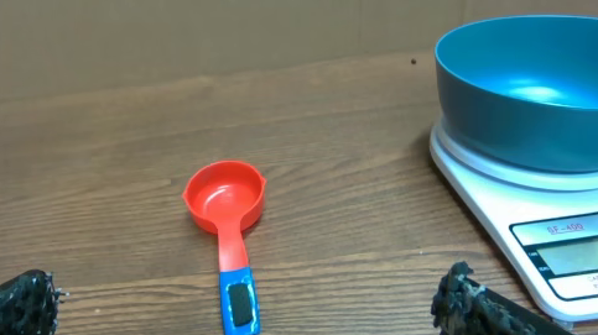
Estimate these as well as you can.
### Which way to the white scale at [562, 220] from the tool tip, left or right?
Right.

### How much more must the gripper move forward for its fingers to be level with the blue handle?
Around 12.4 cm.

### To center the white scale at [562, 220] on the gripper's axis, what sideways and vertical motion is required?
Right by 20.7 cm, down by 8.5 cm.

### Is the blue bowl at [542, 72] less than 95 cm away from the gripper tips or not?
Yep.

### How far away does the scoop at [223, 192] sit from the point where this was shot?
Around 34.1 cm.

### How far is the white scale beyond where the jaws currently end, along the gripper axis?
Around 14.7 cm.

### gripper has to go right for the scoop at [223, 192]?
Nope.

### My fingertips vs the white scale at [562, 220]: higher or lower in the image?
Lower.

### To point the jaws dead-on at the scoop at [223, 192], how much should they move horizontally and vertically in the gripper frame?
Left by 2.4 cm, down by 10.9 cm.

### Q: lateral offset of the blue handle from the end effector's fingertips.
Left by 0.8 cm.

